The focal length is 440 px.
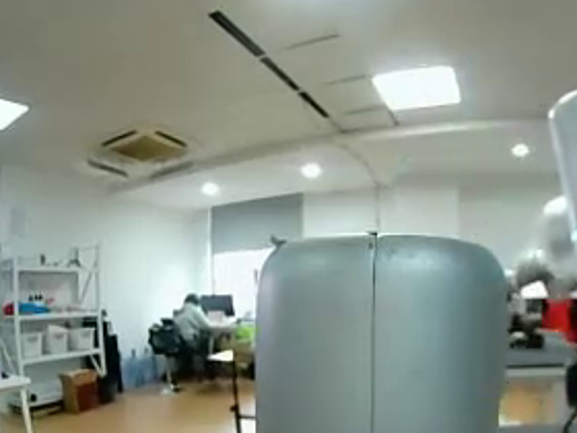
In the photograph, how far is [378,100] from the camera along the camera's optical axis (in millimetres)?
3538

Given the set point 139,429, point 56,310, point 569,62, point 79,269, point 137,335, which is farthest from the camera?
point 137,335

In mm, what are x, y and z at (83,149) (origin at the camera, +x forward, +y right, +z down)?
(4119, -2121, -753)

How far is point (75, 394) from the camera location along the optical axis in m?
3.756

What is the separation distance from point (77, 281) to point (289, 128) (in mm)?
2932

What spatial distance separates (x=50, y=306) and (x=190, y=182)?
217.7 cm

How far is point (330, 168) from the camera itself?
16.156 feet

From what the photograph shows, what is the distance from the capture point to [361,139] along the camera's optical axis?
4.176 metres

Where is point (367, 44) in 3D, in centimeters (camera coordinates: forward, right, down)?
(272.2, 46.7, -115.8)

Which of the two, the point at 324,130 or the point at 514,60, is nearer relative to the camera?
the point at 514,60

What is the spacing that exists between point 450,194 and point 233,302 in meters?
3.142

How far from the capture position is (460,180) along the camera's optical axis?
4.826m

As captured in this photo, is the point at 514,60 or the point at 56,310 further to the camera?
the point at 56,310

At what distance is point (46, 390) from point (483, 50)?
194.95 inches

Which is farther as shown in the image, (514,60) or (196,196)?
(196,196)

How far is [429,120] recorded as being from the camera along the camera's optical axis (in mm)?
3882

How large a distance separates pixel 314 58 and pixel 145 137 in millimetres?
1936

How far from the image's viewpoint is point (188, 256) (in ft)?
19.673

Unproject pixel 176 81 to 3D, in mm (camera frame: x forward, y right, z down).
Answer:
(3120, -871, -1024)

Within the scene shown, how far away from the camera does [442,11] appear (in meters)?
2.304

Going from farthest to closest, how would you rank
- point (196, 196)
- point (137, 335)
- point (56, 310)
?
1. point (196, 196)
2. point (137, 335)
3. point (56, 310)

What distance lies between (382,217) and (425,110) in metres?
1.781

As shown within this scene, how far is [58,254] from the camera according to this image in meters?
4.503
